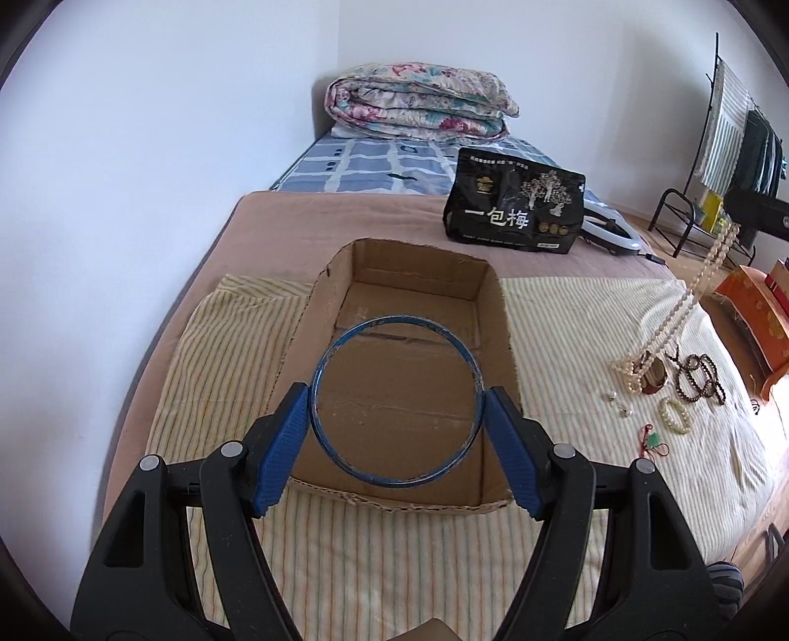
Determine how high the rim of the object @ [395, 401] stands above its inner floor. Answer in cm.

5

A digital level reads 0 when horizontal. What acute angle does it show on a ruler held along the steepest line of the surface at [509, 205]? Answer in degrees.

66

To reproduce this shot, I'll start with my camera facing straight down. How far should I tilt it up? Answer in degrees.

43

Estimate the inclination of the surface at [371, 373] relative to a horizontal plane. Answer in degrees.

1

